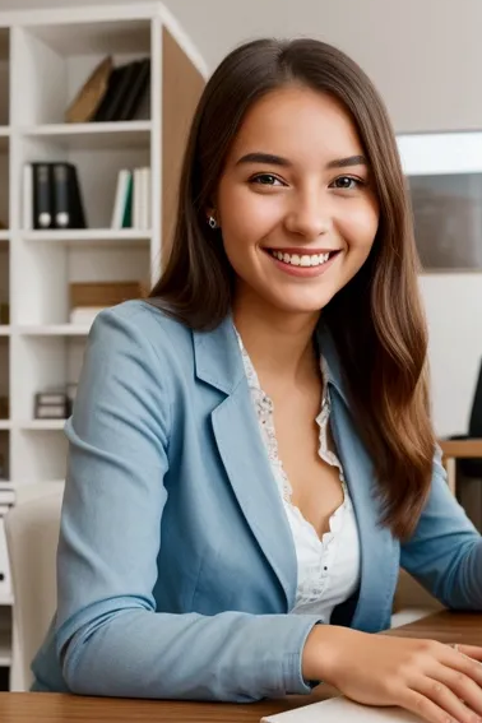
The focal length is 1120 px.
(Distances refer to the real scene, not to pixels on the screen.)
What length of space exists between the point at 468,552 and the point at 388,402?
0.21 meters

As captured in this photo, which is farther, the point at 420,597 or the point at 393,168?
the point at 420,597

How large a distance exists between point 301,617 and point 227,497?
30 centimetres

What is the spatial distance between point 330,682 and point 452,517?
64 cm

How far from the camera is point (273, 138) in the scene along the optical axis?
49.9 inches

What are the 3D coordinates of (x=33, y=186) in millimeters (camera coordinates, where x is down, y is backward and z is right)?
(-573, -3675, -680)

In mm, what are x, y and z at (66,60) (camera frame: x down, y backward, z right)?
(-1074, -3993, -621)

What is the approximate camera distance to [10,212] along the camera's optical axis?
364 cm

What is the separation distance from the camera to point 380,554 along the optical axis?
1.36 m

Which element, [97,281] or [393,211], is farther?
[97,281]

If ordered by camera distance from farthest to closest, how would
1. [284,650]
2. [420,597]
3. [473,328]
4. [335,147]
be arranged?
1. [473,328]
2. [420,597]
3. [335,147]
4. [284,650]

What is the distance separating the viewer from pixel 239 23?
3915 millimetres

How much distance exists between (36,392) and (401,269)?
250 cm

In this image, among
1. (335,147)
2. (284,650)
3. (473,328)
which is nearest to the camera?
(284,650)

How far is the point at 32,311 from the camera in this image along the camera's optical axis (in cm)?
372

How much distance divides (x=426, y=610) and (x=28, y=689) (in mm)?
563

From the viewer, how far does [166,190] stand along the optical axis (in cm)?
359

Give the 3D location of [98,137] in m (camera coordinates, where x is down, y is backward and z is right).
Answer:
(-0.75, -3.73, -0.47)

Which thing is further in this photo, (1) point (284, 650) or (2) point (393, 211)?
(2) point (393, 211)

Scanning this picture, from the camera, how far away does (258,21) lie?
3.90m

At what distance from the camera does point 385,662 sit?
0.85 m

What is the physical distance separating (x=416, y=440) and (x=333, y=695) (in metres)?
0.56

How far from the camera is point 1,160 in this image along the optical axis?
4.02 m
